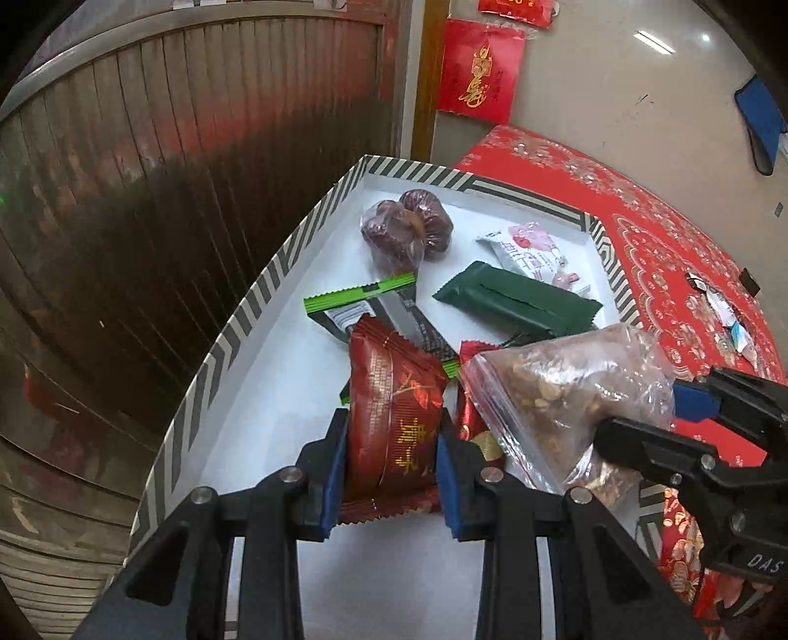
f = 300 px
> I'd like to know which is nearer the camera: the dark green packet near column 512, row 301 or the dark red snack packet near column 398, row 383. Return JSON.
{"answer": "dark red snack packet"}
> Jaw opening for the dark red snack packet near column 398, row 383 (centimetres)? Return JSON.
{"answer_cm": 3.1}
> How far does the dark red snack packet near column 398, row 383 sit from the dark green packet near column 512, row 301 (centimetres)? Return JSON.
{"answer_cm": 9.2}
